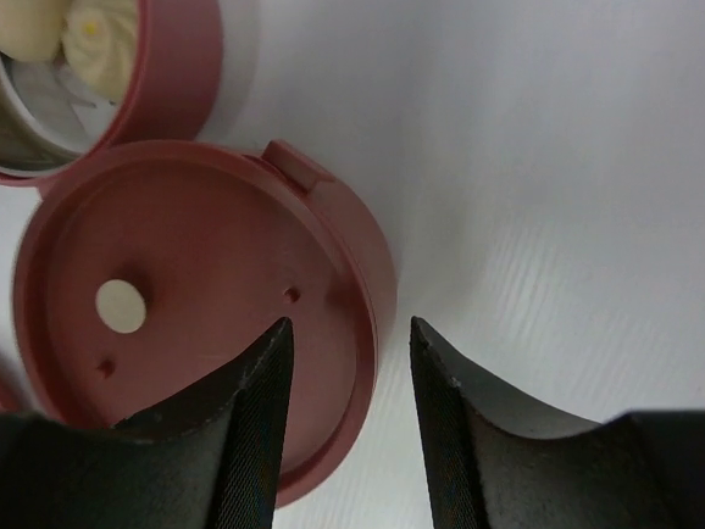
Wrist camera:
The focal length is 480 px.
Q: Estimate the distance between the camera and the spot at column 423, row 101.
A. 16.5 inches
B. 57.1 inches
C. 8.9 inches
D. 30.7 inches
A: C. 8.9 inches
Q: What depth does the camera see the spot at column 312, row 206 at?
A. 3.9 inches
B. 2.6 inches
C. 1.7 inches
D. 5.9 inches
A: D. 5.9 inches
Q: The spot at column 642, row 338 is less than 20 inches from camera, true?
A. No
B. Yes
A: B. Yes
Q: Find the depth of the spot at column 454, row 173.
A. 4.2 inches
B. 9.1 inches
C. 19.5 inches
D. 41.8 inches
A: B. 9.1 inches
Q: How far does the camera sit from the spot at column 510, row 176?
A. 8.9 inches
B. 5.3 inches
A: A. 8.9 inches
